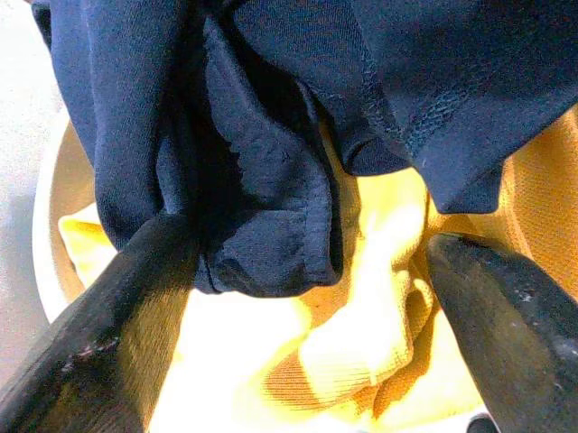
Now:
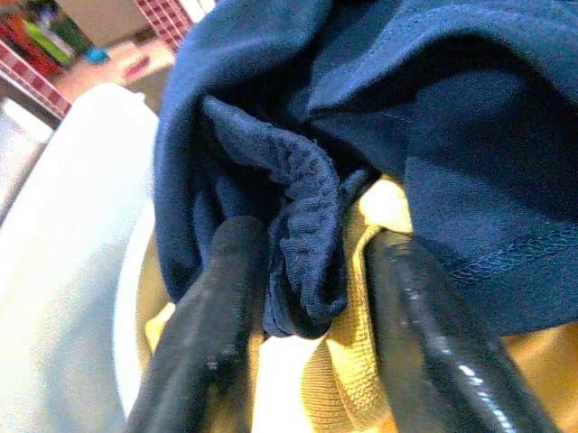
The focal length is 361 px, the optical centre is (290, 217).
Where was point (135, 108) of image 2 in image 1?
[29, 25]
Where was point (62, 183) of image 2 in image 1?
out of view
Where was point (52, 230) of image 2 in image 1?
out of view
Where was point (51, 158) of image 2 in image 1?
out of view
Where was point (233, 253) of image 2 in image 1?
on the gripper
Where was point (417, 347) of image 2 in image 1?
on the gripper
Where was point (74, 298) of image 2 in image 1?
out of view
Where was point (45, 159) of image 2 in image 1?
out of view
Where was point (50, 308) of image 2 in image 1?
out of view
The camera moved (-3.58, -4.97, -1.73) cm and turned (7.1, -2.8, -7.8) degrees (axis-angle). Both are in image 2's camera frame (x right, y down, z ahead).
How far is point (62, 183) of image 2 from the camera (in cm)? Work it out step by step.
Match in image 1: out of view, so can't triangulate
Depth by eye ≈ 28.4 cm
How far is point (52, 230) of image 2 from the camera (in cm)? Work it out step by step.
Match in image 1: out of view, so can't triangulate
Depth by eye ≈ 26.7 cm
